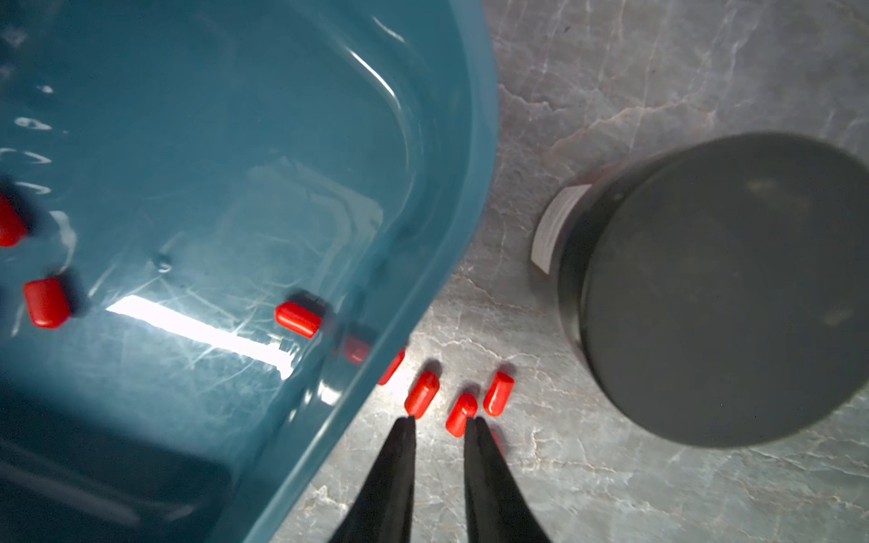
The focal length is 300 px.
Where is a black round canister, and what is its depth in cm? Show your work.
Position in the image: (723, 291)
Edge pixels: (699, 143), (699, 446)
Size in the image = 446 - 143 = 303 px
Actual size: about 6.5 cm
Distance = focal length * actual size / size in the image = 300 * 6.5 / 303 = 6.4 cm
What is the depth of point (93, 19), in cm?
11.1
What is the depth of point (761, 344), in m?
0.068
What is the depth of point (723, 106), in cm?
11.2
